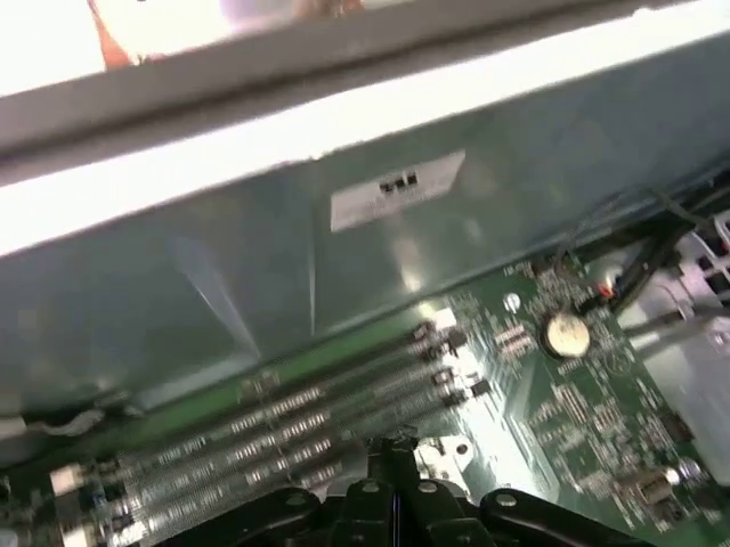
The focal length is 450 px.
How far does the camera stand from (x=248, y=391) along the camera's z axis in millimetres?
184

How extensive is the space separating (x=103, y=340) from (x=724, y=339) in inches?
10.89

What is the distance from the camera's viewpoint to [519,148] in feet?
0.33

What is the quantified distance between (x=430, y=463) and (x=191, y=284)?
127 mm

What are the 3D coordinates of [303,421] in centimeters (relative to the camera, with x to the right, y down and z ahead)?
(-2.4, 5.7, 18.2)

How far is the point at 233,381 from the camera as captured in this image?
185 mm

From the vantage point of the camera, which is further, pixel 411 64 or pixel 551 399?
pixel 551 399

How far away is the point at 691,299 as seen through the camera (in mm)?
241

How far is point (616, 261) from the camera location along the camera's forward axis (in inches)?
9.54

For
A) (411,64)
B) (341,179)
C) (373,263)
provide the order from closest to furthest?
(411,64)
(341,179)
(373,263)

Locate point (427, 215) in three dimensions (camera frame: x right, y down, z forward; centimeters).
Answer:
(1.6, -1.6, 11.7)

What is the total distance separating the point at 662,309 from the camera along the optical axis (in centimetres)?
23.7

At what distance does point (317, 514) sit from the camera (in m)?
0.11

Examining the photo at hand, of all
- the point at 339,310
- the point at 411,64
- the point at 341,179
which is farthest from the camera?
the point at 339,310

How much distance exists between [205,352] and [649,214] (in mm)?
243

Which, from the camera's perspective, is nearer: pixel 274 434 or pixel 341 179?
pixel 341 179

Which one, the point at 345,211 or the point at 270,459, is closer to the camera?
the point at 345,211

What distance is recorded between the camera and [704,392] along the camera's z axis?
0.22 metres

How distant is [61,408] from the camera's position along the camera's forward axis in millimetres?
142

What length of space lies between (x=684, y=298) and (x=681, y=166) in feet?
0.29

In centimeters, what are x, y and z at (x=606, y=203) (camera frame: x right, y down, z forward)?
(10.3, -3.2, 19.0)

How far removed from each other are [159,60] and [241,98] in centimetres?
1.0

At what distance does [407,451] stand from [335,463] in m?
0.06
